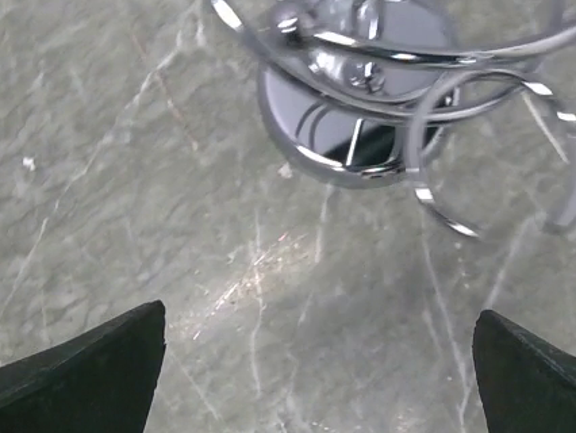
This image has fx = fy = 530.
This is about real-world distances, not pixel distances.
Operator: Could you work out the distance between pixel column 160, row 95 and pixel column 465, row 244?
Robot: It's about 9.7 inches.
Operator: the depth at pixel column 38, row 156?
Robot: I'd estimate 15.9 inches.
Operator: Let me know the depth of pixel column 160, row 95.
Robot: The depth is 15.8 inches.
